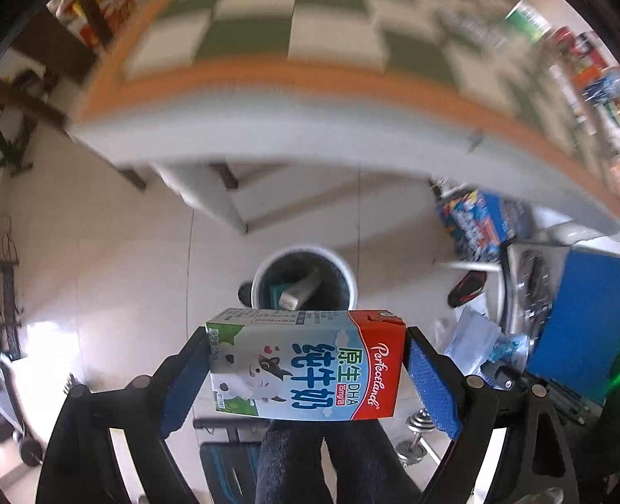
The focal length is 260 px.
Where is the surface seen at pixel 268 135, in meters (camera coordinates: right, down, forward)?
(-0.030, -0.085, 0.168)

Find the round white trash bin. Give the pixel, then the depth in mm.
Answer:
[302,281], 697 mm

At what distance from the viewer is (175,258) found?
2.640ft

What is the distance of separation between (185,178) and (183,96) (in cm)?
19.6

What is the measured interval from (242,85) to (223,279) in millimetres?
755

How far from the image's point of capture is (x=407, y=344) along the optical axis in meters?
0.101

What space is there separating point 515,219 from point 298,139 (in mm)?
835

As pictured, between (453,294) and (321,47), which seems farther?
(453,294)

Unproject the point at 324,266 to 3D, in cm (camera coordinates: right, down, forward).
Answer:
(3.7, 3.8, 67.2)

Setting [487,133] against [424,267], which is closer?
[487,133]

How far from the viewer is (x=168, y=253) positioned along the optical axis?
803mm

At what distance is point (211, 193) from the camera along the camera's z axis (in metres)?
0.396

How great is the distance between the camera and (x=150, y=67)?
127 millimetres

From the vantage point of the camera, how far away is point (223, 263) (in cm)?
82.1

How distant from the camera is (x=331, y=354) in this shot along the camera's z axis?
0.319 feet

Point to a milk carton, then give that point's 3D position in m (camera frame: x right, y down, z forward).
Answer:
[305,364], at (-0.002, 0.046, 0.097)

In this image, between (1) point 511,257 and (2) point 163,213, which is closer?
(1) point 511,257

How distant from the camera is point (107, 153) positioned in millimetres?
160

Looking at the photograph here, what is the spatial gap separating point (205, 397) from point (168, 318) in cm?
31.9
